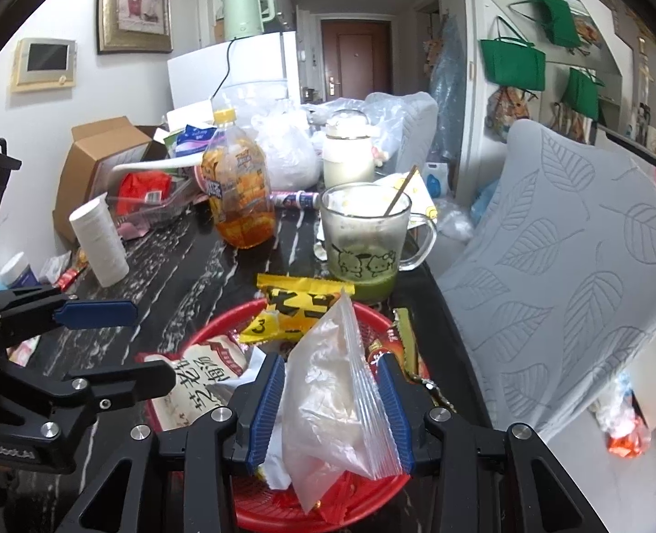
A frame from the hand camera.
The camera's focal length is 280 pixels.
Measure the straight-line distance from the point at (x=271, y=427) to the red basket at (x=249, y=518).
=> Approximately 77 mm.
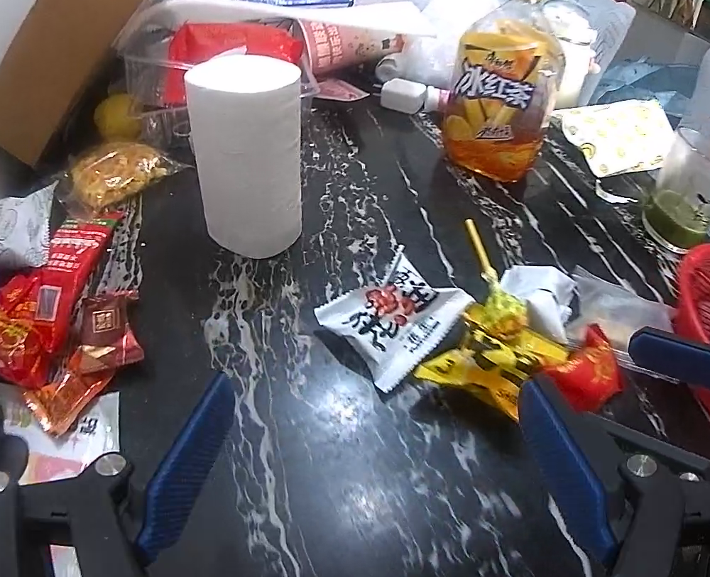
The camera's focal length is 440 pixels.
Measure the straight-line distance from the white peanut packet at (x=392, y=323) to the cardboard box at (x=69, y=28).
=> Approximately 356 mm.
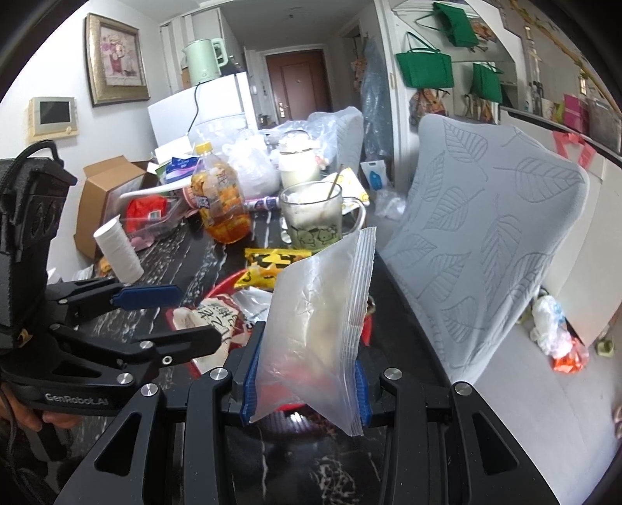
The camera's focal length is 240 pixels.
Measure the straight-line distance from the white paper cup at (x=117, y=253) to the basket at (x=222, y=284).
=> Approximately 296 mm.
